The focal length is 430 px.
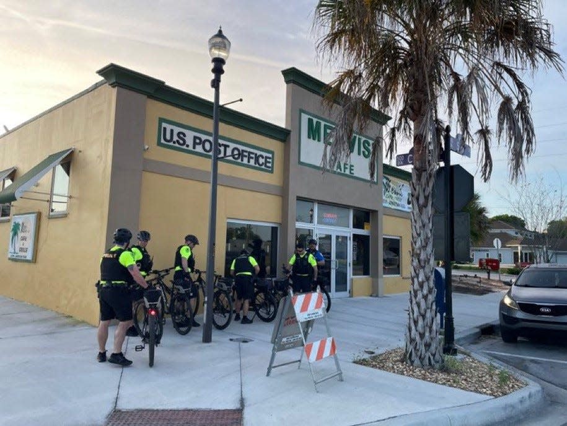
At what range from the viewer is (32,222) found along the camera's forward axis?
10.8 metres

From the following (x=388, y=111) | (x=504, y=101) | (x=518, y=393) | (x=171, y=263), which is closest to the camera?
(x=518, y=393)

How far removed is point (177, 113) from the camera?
31.9 feet

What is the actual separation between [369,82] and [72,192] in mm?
6696

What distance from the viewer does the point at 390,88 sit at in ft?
23.7

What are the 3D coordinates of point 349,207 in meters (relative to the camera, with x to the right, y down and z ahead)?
(2.23, -0.19, 14.57)

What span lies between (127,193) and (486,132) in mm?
6602

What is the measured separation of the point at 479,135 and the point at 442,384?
385cm

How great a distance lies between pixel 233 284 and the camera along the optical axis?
9406mm

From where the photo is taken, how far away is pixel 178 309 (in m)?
8.07

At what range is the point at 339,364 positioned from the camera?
5.73 m

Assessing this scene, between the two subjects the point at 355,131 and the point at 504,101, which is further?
the point at 355,131

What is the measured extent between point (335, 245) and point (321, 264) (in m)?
2.92

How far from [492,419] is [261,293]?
5.81m

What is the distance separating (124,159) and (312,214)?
615 cm

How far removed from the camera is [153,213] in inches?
360

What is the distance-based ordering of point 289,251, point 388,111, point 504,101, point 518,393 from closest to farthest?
point 518,393
point 504,101
point 388,111
point 289,251

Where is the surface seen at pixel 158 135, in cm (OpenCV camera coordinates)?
(-270, -167, 934)

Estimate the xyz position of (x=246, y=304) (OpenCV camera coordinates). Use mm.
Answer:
(-777, 1949, 9203)

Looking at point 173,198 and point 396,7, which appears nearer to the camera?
point 396,7

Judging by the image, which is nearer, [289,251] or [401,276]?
[289,251]

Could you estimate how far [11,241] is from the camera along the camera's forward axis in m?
11.9

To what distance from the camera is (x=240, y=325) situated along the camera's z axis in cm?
901
